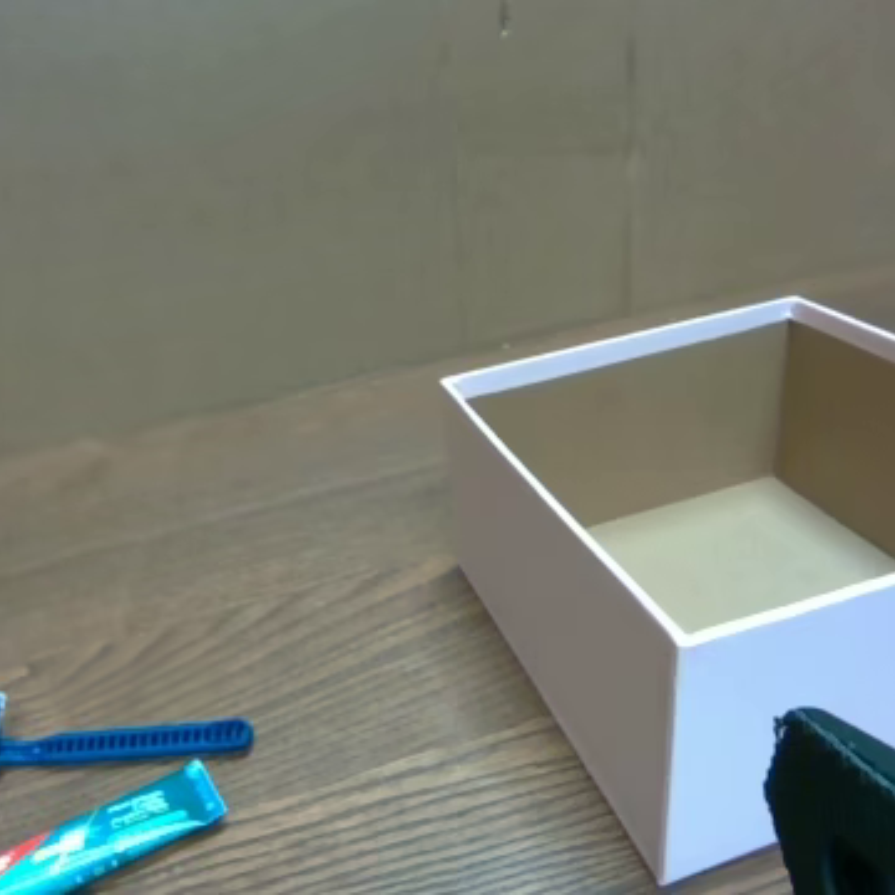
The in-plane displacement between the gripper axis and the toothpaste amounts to 8 cm to the left and 17 cm down.
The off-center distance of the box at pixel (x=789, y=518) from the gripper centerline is 21 cm to the right.
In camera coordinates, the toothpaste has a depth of 29 cm.
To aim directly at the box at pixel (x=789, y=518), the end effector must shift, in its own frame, down.
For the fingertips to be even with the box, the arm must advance 28 cm.
